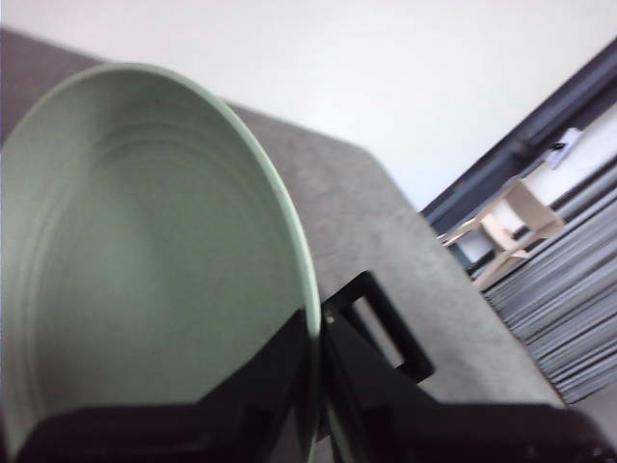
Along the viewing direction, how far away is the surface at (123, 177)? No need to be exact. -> about 18 centimeters
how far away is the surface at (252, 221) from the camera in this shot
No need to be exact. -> about 16 centimeters
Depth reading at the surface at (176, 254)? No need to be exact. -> about 17 centimeters
